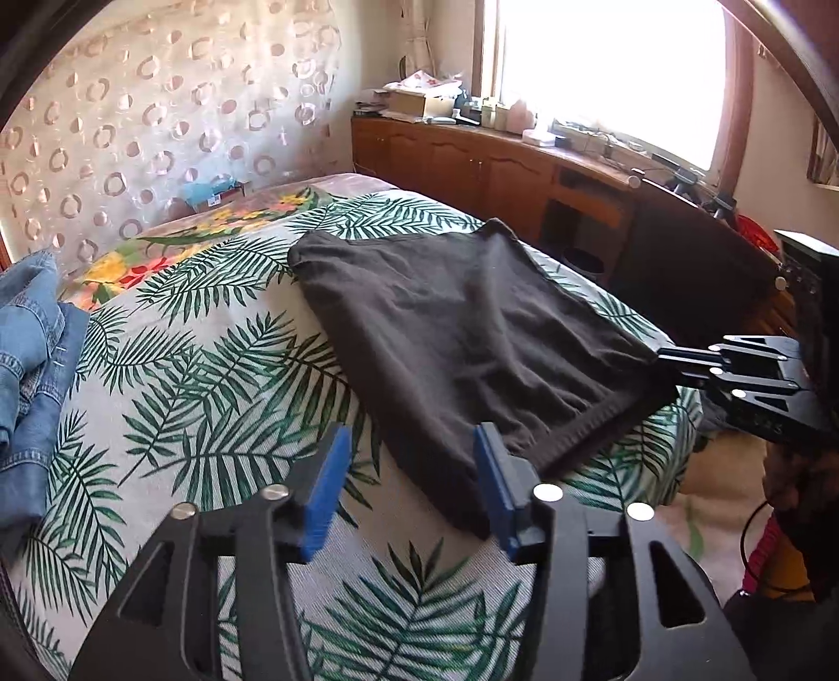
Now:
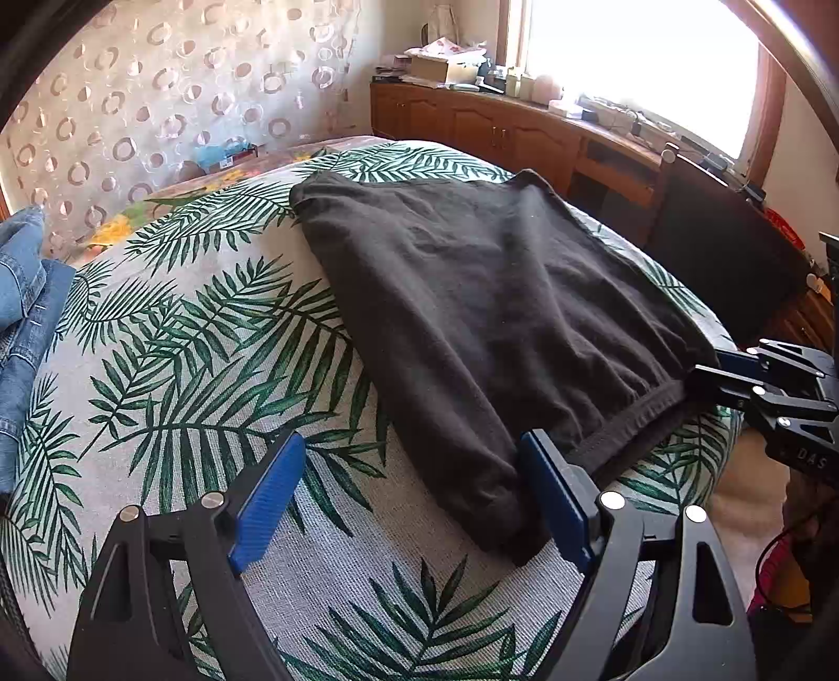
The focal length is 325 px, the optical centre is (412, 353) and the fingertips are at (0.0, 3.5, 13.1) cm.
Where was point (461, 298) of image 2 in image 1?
[432, 346]
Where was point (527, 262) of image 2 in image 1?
[487, 311]
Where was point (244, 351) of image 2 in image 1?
[264, 394]
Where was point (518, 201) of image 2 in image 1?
[483, 252]
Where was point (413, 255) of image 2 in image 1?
[393, 311]
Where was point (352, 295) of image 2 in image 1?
[346, 347]
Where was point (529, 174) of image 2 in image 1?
[495, 223]
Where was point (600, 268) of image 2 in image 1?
[551, 308]
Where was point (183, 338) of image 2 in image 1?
[209, 383]
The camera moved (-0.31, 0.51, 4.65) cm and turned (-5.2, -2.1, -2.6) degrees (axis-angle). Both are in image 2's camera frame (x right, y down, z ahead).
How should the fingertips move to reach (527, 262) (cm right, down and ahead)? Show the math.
In image 1: (487, 311)
Lens distortion: too large to triangulate
Estimated depth ~ 16.7 cm
Right of the camera ~ 6.4 cm
Down from the camera ~ -5.1 cm
Offset = (right, down, depth) - fingertips = (6.4, -5.1, 16.7) - (0.0, 3.5, 13.1) = (6.4, -8.6, 3.6) cm
Would the fingertips close on that exact spot? no
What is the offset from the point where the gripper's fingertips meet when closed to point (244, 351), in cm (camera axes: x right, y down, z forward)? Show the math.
In image 1: (264, 394)
Lens distortion: small
Without the rotation = (264, 394) rotated by (5.2, 2.1, 2.6) degrees = (278, 358)
Parallax in x = 278 - 244 = 34 px
Pixels from centre = 278 - 412 = -134 px
Depth = (focal length * move right - pixels from centre * move ahead) / parallax = (325 * (-0.31) - (-134) * 4.65) / 34 = (-100.75 - (-623.1)) / 34 = 522.35 / 34 = 15.4 cm
Right of the camera ~ -8.8 cm
Down from the camera ~ -0.1 cm
Offset = (right, down, depth) - fingertips = (-8.8, -0.1, 15.4) - (0.0, 3.5, 13.1) = (-8.8, -3.6, 2.3) cm
Would the fingertips close on that exact spot? no
